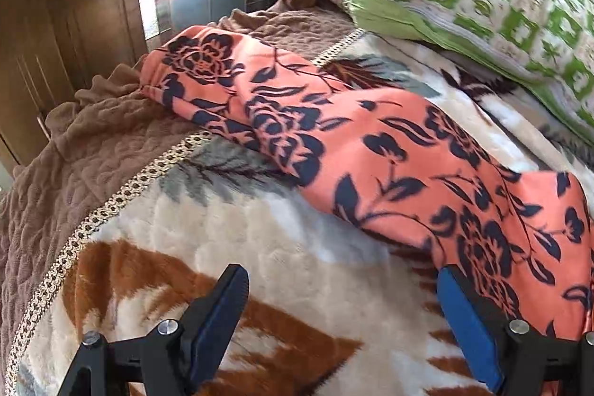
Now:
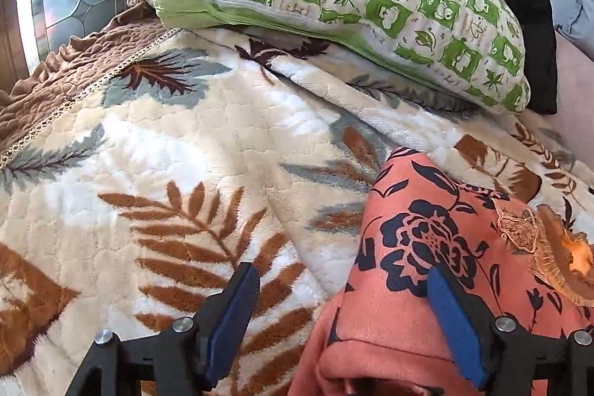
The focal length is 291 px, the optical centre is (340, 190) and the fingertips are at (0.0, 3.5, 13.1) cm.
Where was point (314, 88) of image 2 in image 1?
[522, 137]
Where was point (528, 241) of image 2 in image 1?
out of view
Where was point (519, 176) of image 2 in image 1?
out of view
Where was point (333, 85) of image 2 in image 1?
[537, 136]
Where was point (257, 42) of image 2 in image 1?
[464, 72]
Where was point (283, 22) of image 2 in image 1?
[492, 60]
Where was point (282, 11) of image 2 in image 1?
[497, 50]
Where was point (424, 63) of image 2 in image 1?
out of view
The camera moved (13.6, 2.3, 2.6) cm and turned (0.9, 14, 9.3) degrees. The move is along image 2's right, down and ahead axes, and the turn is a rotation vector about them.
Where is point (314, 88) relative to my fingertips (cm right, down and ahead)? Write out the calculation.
In image 1: (522, 137)
Lens distortion: too large to triangulate
Depth by eye: about 26.6 cm
Right of the camera: about -2.5 cm
Down from the camera: about -9.8 cm
Offset = (right, down, depth) - fingertips = (-2.5, -9.8, 26.6) - (0.0, 3.5, 13.1) = (-2.5, -13.3, 13.5) cm
Is that point where the fingertips would close? no
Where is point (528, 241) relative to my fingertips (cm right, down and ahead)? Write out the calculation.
In image 1: out of view, so can't triangulate
Depth by eye: about 22.5 cm
Right of the camera: about 17.3 cm
Down from the camera: about 4.7 cm
Offset = (right, down, depth) - fingertips = (17.3, 4.7, 22.5) - (0.0, 3.5, 13.1) = (17.3, 1.2, 9.4) cm
Is that point where the fingertips would close? no
